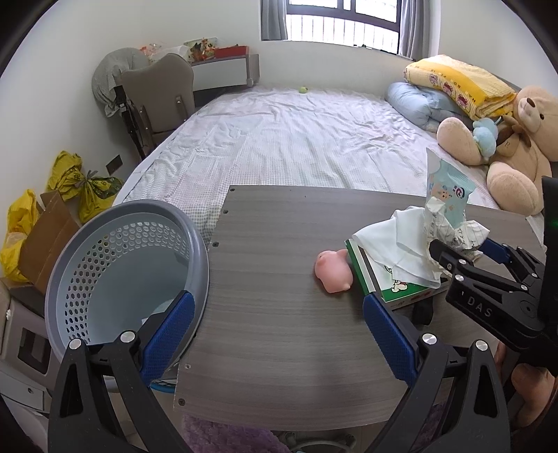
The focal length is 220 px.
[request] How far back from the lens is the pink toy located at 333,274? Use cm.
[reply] 19.7
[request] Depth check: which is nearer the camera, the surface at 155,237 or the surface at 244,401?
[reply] surface at 244,401
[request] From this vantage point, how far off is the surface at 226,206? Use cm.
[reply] 29.8
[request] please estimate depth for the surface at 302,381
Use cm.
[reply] 15.2
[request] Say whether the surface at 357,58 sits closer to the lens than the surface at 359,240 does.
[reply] No.
